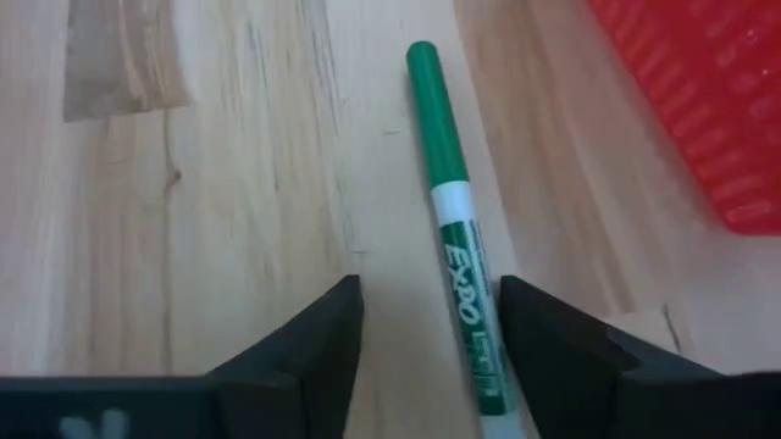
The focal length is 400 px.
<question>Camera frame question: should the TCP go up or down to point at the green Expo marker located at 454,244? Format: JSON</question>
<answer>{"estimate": "up"}</answer>
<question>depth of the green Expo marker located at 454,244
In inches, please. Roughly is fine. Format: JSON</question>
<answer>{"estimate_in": 4}</answer>
